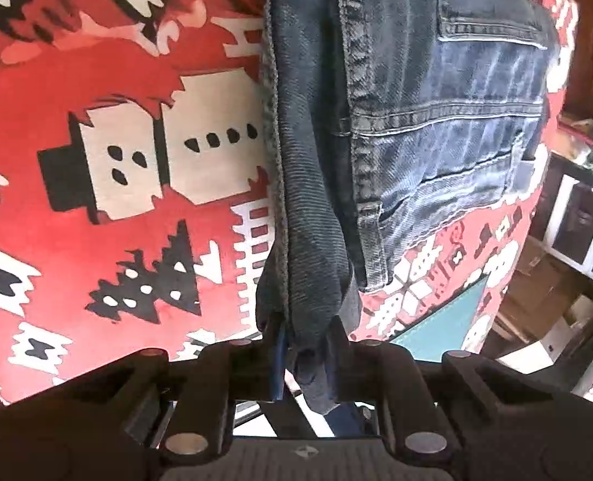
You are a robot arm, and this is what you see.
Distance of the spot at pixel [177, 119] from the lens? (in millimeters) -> Roughly 158 millimeters.
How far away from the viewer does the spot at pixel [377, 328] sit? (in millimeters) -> The depth is 356 millimeters.
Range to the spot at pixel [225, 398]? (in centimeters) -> The spot at pixel [225, 398] sits about 7 centimeters away.
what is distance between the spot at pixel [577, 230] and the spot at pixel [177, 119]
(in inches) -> Looks like 68 inches.
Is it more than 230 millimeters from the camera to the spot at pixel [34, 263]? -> no
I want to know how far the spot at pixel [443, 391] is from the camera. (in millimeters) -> Depth: 84 millimeters.
